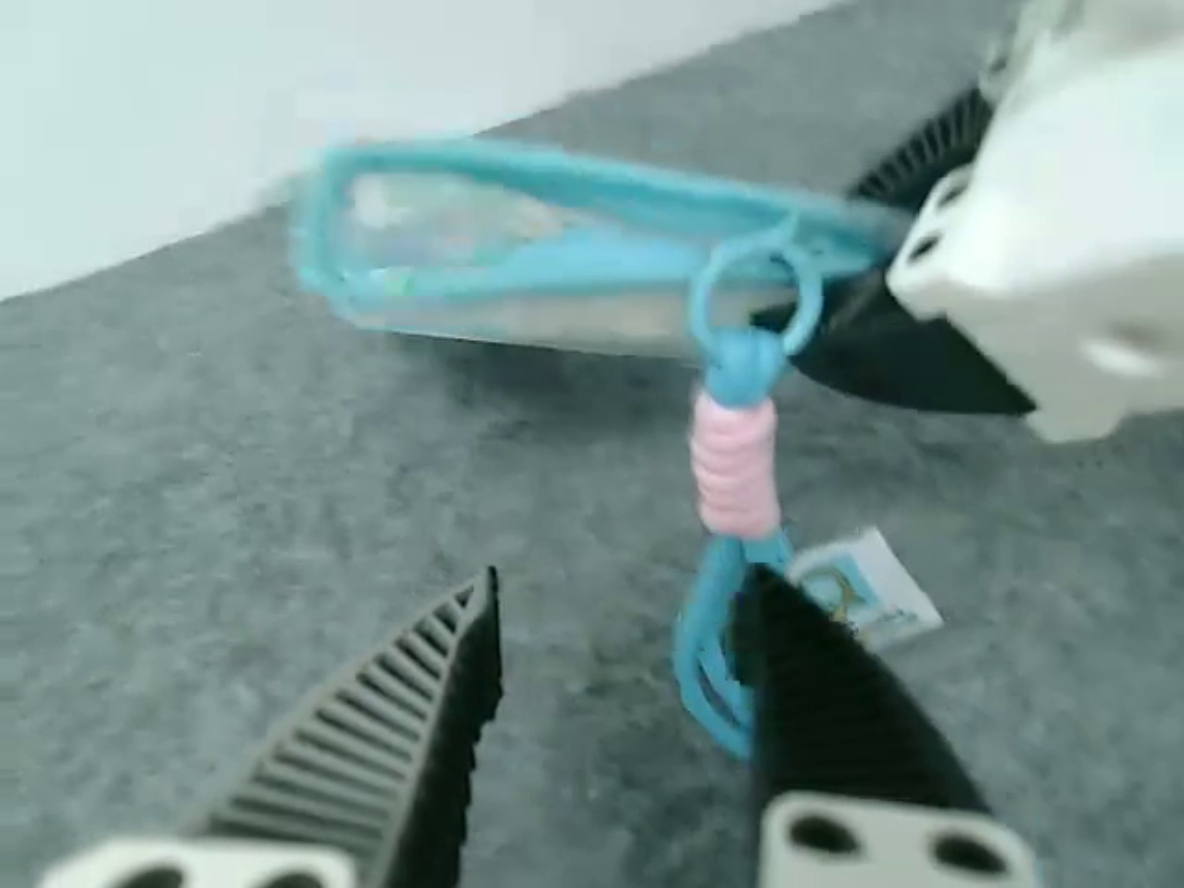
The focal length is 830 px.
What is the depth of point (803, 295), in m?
0.155
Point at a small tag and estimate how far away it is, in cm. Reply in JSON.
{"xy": [853, 574], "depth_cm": 24.6}
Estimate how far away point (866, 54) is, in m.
0.460
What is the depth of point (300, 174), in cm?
44.1
